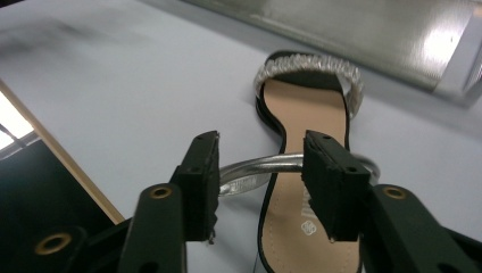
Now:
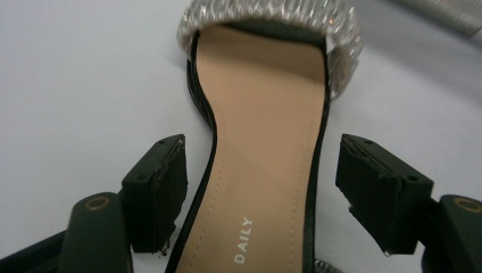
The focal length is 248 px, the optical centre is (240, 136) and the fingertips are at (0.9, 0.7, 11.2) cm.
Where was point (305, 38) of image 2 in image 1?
[329, 86]
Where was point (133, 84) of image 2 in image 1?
[219, 113]
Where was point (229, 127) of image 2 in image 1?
[292, 132]
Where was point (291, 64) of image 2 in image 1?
[323, 98]
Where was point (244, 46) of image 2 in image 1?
[295, 88]
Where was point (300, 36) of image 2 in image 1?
[327, 84]
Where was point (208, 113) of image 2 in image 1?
[276, 122]
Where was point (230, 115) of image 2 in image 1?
[291, 122]
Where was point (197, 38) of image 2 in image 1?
[263, 85]
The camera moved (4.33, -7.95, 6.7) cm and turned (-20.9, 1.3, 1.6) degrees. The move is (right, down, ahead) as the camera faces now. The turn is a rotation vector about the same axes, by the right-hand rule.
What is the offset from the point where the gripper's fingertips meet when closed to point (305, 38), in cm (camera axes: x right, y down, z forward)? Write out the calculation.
Match in image 1: (329, 86)
Lens distortion: small
Without the rotation = (329, 86) rotated by (20.9, -1.3, -1.6) degrees = (333, -23)
Shift in y = -23 − 38 = -61 px
Pixels from centre = -23 − 136 = -159 px
Depth = (focal length × move down − pixels from centre × move ahead) / shift = (248 × (-7.95) − (-159) × 6.7) / (-61) = (-1971.6 − (-1065.3)) / (-61) = -906.3 / (-61) = 14.9 cm
Right of the camera = (x − centre x) × depth / focal length = (305 − 240) × 14.9 / 248 = 3.9 cm
Down from the camera = (y − centre y) × depth / focal length = (38 − 136) × 14.9 / 248 = -5.9 cm
Offset = (right, down, depth) − fingertips = (3.9, -5.9, 14.9) − (0.9, 0.7, 11.2) = (3.0, -6.6, 3.7) cm
Between the fingers? no
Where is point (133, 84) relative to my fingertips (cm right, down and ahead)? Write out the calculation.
Match in image 1: (219, 113)
Lens distortion: small
Without the rotation = (219, 113) rotated by (20.9, -1.3, -1.6) degrees = (209, 15)
Shift in x = 209 − 133 = 76 px
Pixels from centre = 209 − 240 = -31 px
Depth = (focal length × move right − pixels from centre × move ahead) / shift = (248 × 4.33 − (-31) × 6.7) / 76 = (1073.84 − (-207.7)) / 76 = 1281.54 / 76 = 16.9 cm
Right of the camera = (x − centre x) × depth / focal length = (133 − 240) × 16.9 / 248 = -7.3 cm
Down from the camera = (y − centre y) × depth / focal length = (84 − 136) × 16.9 / 248 = -3.5 cm
Offset = (right, down, depth) − fingertips = (-7.3, -3.5, 16.9) − (0.9, 0.7, 11.2) = (-8.2, -4.2, 5.7) cm
Between the fingers? no
